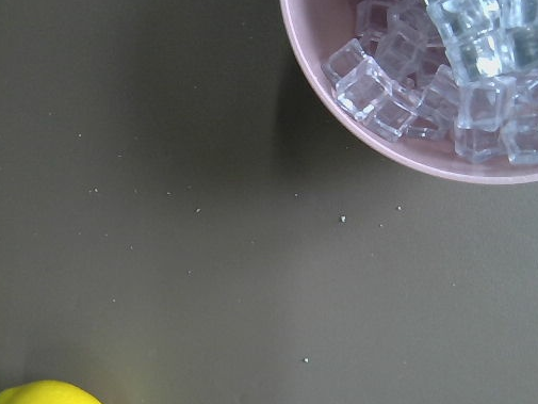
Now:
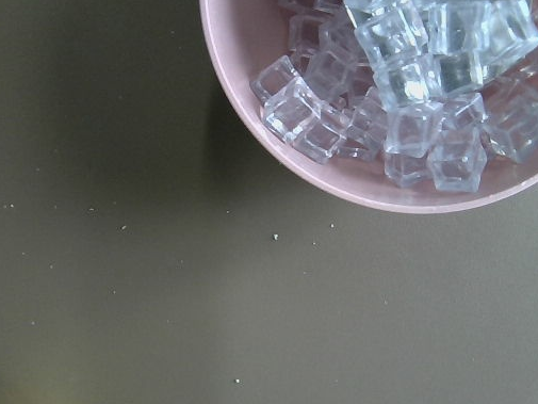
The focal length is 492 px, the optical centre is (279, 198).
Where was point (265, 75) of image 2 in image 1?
[335, 58]
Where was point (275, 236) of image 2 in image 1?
[342, 218]
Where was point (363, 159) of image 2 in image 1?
[432, 139]
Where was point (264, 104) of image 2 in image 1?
[335, 85]
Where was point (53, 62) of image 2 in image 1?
[134, 56]
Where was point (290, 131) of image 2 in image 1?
[360, 111]
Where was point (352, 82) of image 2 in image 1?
[421, 62]
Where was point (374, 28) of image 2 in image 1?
[445, 5]
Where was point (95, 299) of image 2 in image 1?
[171, 278]
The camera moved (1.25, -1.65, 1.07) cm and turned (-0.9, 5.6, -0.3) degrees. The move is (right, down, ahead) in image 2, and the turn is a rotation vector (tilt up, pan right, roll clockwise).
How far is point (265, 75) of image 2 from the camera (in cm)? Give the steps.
Match in image 1: (335, 58)
Lens distortion: small
With the camera's turn undone = (335, 58) rotated by (0.9, -5.6, 0.3) degrees = (288, 51)
Disparity in y = 51 - 75 = -24 px
Pixels from centre = 51 - 198 = -147 px
Depth = (focal length * move down - pixels from centre * move ahead) / disparity = (492 * (-1.65) - (-147) * 1.07) / (-24) = (-811.8 - (-157.29)) / (-24) = -654.51 / (-24) = 27.3 cm
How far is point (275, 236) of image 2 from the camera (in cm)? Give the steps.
Match in image 1: (342, 218)
Lens distortion: small
With the camera's turn undone = (342, 218) rotated by (0.9, -5.6, 0.3) degrees = (293, 210)
Disparity in y = 210 - 236 = -26 px
Pixels from centre = 210 - 198 = 12 px
Depth = (focal length * move down - pixels from centre * move ahead) / disparity = (492 * (-1.65) - 12 * 1.07) / (-26) = (-811.8 - 12.84) / (-26) = -824.64 / (-26) = 31.7 cm
